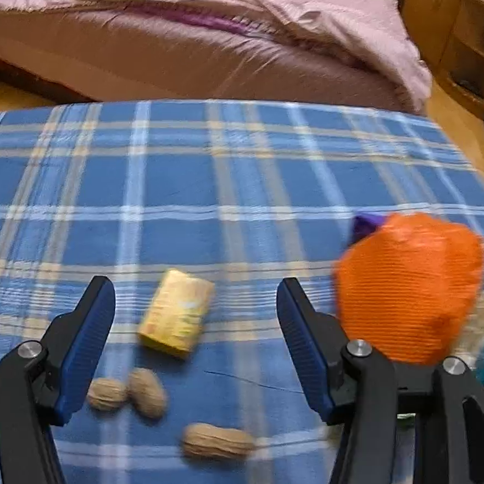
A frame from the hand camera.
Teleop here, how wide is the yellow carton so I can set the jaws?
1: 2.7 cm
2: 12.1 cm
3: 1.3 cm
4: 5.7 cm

1

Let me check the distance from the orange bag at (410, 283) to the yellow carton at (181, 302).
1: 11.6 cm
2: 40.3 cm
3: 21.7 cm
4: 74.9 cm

1

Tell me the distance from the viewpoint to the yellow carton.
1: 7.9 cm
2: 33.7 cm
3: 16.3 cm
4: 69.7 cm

3

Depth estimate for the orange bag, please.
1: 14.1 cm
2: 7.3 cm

1

